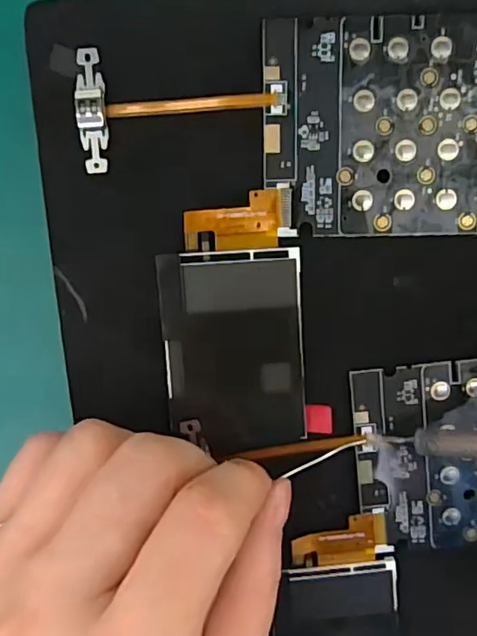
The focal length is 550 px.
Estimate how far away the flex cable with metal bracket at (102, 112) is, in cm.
15.9
